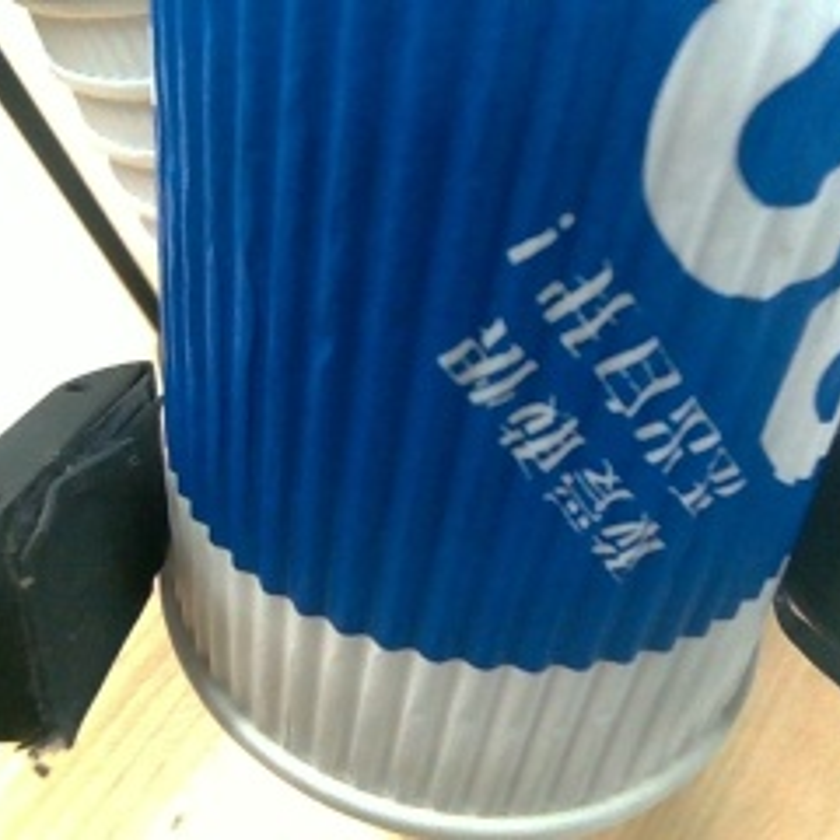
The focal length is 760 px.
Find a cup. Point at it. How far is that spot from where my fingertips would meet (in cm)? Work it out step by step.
Where the fingertips would meet: pixel (435, 387), depth ≈ 10.8 cm
Cup: pixel (540, 215), depth ≈ 5.1 cm
Forward = object depth - fingertip depth = 5.1 - 10.8 = -5.7 cm
Right of the fingertips ≈ 0.5 cm
Down from the fingertips ≈ -0.9 cm
Total distance = √(forward² + right² + down²) = √((-5.7)² + 0.5² + (-0.9)²) = 5.8 cm
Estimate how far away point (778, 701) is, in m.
0.151
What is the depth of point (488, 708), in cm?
7.0
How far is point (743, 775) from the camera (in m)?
0.144
